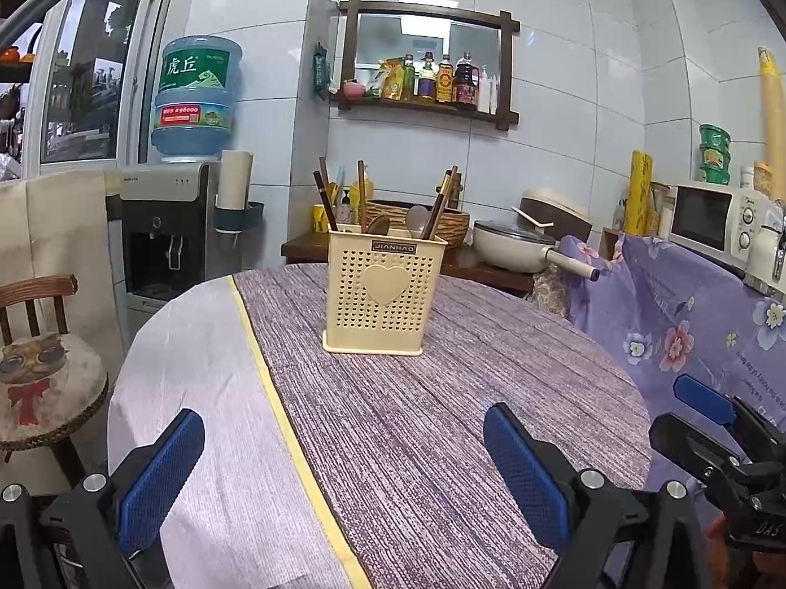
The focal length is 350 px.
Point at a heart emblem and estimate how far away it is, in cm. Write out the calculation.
Position in the image: (384, 283)
Opposite edges: (367, 292), (404, 268)
Size in the image = √((404 - 367)² + (292 - 268)²) = 44 px
True size ≈ 5.2 cm
Distance from the camera = focal length × true size / size in the image = 350 × 5.2 / 44 = 41.4 cm
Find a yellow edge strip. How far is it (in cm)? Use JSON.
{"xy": [346, 555], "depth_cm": 18.2}
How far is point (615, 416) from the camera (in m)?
0.323
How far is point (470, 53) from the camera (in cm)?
108.0
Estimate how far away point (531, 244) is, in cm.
89.4
